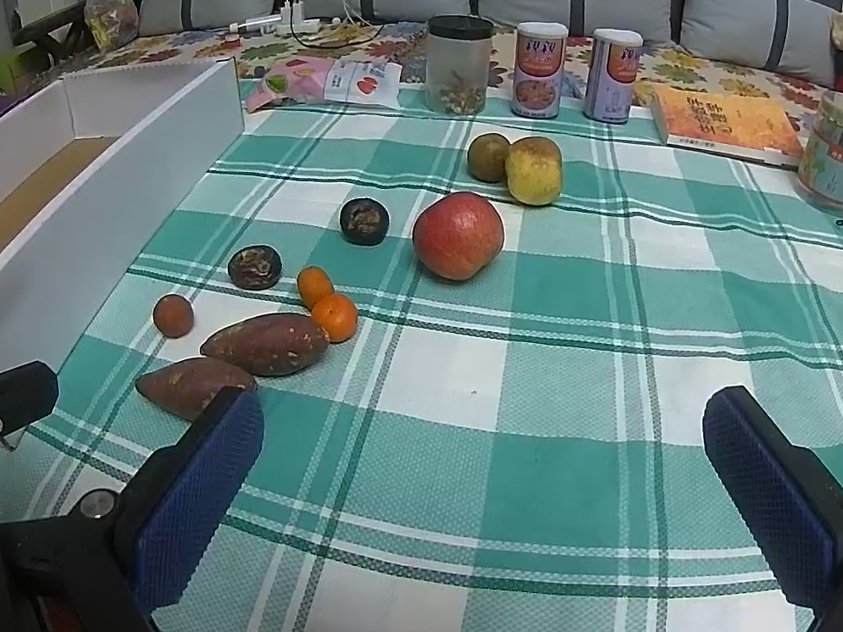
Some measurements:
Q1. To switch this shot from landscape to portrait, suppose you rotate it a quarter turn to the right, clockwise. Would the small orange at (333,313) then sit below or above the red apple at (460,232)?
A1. Above

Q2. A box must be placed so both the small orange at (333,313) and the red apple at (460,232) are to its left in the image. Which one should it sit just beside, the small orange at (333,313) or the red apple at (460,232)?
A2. The red apple

